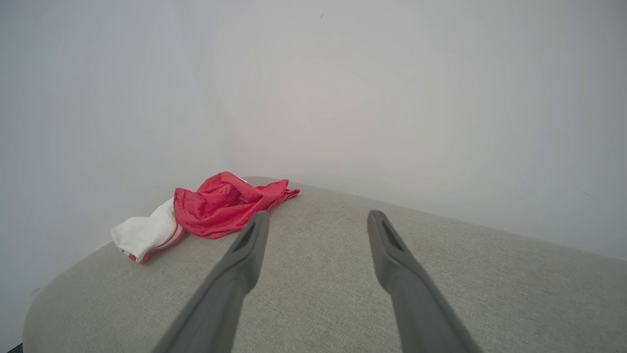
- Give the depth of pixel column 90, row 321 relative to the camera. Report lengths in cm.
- 31.4 centimeters.
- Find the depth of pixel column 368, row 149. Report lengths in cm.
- 59.8 centimeters.
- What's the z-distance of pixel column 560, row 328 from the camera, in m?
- 0.222 meters.
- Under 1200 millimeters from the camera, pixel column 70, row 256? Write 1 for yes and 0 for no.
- 1
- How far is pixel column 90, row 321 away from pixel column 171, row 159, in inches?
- 26.0 inches.
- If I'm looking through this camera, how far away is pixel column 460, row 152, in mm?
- 490 millimeters.
